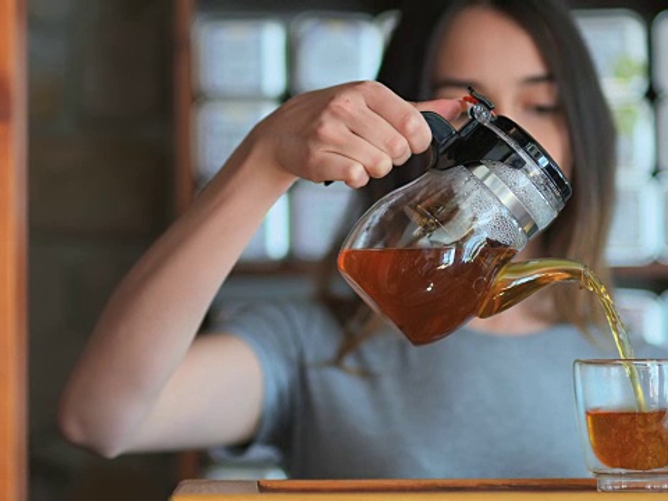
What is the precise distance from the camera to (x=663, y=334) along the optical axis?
2.19 metres

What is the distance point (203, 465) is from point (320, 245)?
0.48 m

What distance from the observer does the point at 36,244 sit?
2.51 m

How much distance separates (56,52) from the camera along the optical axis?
2534 mm

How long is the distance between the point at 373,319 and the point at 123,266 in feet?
3.47

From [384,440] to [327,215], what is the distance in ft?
2.33

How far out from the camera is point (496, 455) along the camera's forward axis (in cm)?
149

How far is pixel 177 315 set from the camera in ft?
3.70

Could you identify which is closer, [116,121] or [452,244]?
[452,244]

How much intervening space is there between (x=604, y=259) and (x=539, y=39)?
32cm

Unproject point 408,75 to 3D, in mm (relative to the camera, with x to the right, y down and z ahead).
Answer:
(96, -225, 1536)

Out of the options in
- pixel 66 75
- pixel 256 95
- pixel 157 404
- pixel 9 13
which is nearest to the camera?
pixel 9 13

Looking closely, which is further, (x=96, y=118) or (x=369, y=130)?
(x=96, y=118)

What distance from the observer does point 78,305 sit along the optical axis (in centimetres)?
252

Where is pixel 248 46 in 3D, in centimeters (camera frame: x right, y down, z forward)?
(-15, -37, 215)

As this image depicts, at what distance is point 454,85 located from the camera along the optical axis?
149cm

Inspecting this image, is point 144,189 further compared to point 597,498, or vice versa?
point 144,189

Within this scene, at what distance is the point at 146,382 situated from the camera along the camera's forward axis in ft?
3.93

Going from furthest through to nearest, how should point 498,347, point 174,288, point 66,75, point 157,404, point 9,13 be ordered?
1. point 66,75
2. point 498,347
3. point 157,404
4. point 174,288
5. point 9,13

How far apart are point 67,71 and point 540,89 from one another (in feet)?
4.41

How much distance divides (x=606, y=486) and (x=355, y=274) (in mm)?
243

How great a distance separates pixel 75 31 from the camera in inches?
100

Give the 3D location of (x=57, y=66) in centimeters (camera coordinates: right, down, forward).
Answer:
(-58, -39, 253)
